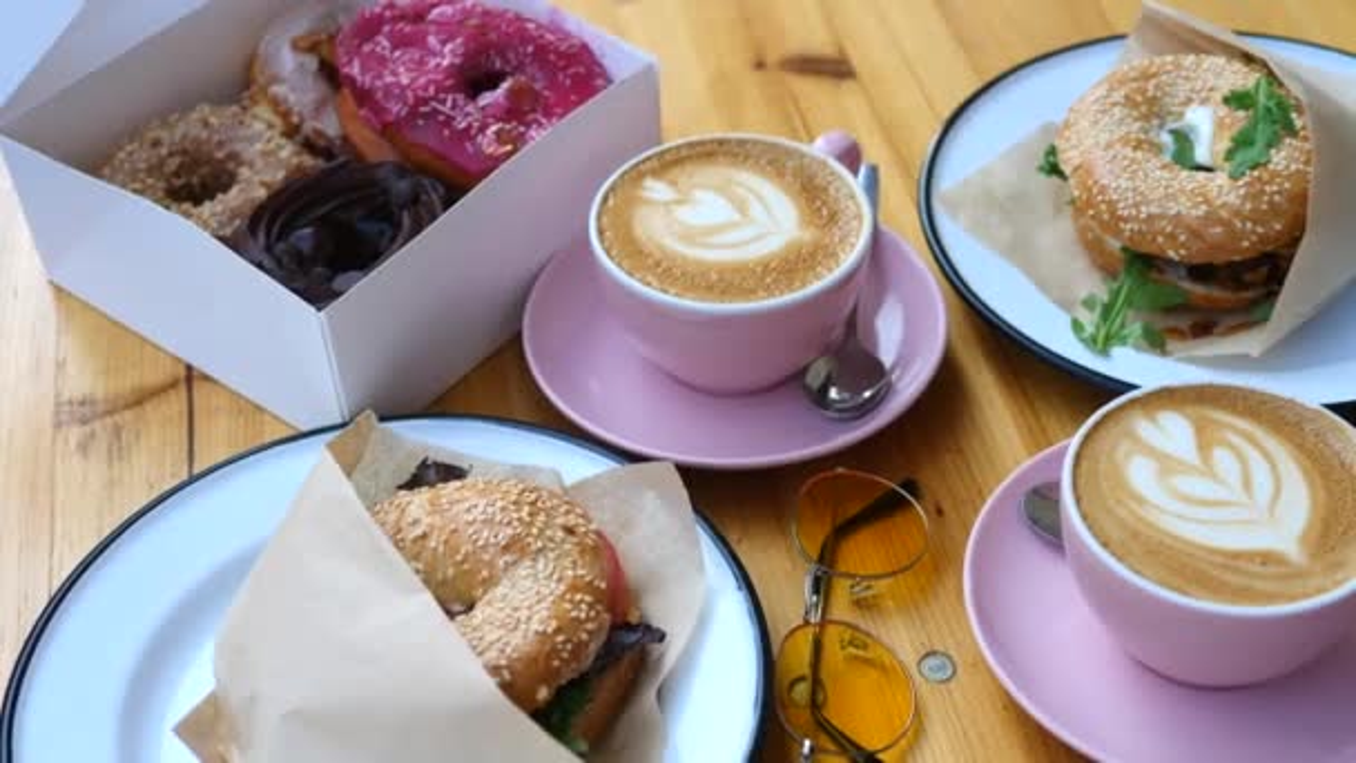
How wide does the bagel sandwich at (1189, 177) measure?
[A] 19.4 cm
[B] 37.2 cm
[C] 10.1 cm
C
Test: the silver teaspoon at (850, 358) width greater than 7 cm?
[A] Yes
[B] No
B
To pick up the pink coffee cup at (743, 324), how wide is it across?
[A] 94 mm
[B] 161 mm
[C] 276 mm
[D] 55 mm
A
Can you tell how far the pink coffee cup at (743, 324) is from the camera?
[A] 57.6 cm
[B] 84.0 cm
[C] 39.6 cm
B
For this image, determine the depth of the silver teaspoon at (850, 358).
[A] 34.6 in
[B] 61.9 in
A
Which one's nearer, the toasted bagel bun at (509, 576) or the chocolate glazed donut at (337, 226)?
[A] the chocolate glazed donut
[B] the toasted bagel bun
B
